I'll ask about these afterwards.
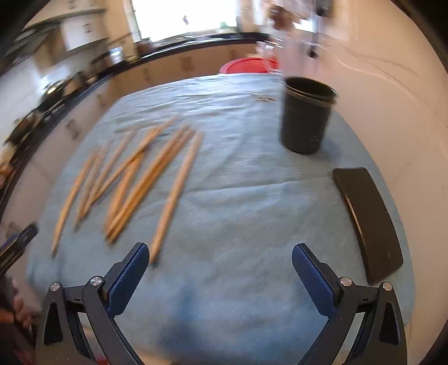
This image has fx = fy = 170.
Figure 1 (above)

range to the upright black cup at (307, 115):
7.2 inches
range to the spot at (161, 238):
7.1 inches
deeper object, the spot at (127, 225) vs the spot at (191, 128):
The spot at (191, 128)
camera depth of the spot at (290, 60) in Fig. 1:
13.1 inches
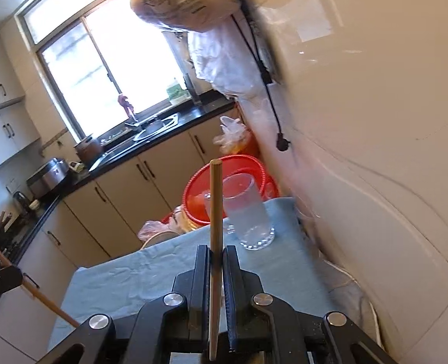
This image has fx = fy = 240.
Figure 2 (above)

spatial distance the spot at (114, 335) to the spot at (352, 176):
15.5 inches
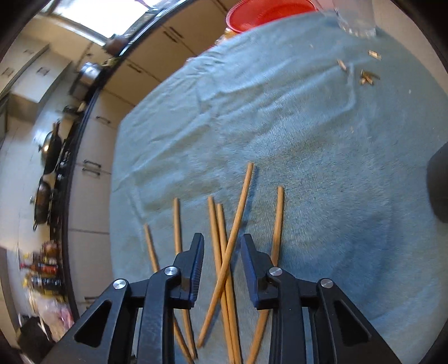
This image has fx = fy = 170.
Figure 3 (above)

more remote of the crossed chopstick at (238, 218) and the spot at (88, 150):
The spot at (88, 150)
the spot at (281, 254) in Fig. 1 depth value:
6.2 inches
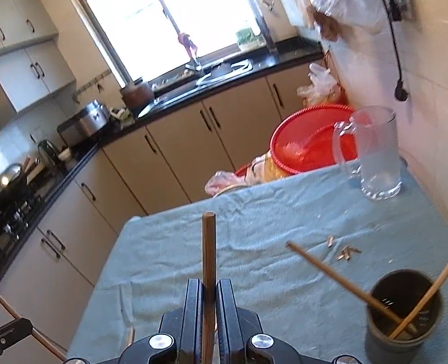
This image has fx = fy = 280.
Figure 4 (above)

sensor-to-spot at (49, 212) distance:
43.9 inches
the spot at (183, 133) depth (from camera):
61.7 inches
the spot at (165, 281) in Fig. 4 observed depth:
19.1 inches
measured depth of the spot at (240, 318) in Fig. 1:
5.0 inches
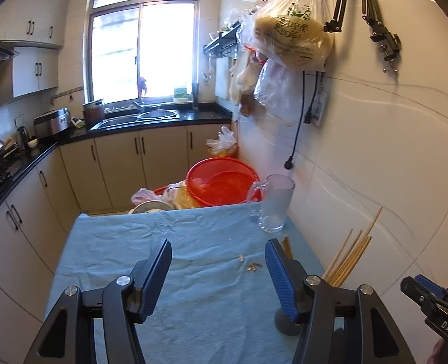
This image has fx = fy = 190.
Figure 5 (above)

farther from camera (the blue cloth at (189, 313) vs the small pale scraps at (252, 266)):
The small pale scraps
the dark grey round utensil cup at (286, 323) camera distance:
10.4 inches
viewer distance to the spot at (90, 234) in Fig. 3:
28.4 inches
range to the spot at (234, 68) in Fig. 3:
8.9 inches
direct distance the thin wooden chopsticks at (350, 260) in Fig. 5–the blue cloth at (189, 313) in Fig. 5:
12.4 inches
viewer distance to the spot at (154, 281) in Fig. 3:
2.7 inches
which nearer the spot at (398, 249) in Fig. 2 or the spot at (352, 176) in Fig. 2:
The spot at (398, 249) in Fig. 2
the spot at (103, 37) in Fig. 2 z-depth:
62.0 inches
